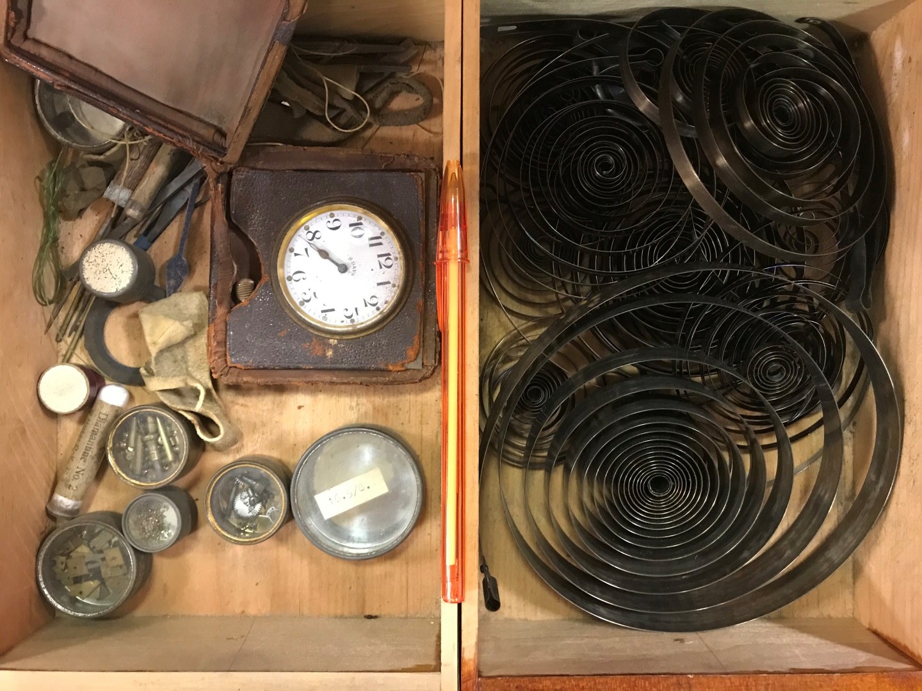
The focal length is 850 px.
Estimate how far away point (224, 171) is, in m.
0.31
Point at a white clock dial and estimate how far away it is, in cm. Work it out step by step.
Pixel: (342, 269)
Endpoints: (301, 217), (385, 322)
Apparent size = sqrt((385 - 301)**2 + (322 - 217)**2) = 134 px
Real size ~ 4.9 cm
Distance = focal length * real size / apparent size = 850 * 4.9 / 134 = 31.1 cm
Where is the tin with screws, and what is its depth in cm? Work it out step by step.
Pixel: (90, 567)
Endpoints: (39, 582), (150, 555)
Apparent size = sqrt((150 - 39)**2 + (582 - 555)**2) = 114 px
Real size ~ 4.2 cm
Distance = focal length * real size / apparent size = 850 * 4.2 / 114 = 31.3 cm
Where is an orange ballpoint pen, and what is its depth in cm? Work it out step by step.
Pixel: (450, 375)
Endpoints: (450, 161), (454, 600)
Apparent size = sqrt((454 - 450)**2 + (600 - 161)**2) = 439 px
Real size ~ 13.8 cm
Distance = focal length * real size / apparent size = 850 * 13.8 / 439 = 26.7 cm
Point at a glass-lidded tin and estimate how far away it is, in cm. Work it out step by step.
Pixel: (357, 492)
Endpoints: (322, 549), (393, 435)
Apparent size = sqrt((393 - 322)**2 + (549 - 435)**2) = 134 px
Real size ~ 5.0 cm
Distance = focal length * real size / apparent size = 850 * 5.0 / 134 = 31.7 cm
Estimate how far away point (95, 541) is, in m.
0.31
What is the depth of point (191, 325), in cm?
31.7
